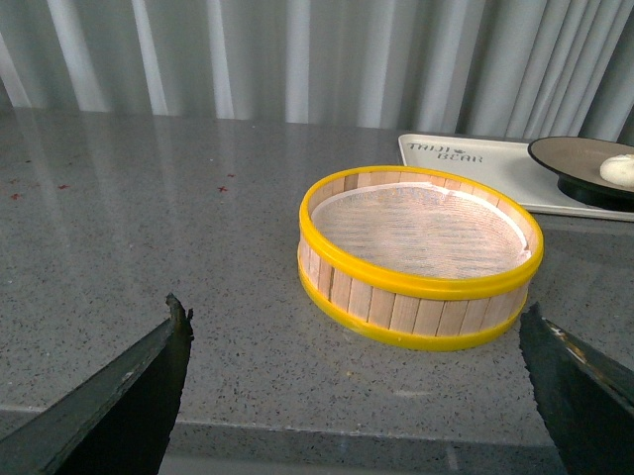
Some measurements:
Which half, bottom or top, does the cream-white bun occupy after the frame is given a three-quarter turn anticlockwise?
bottom
Dragging the cream-white bun to the left in the image: toward the centre or away from the centre?
toward the centre
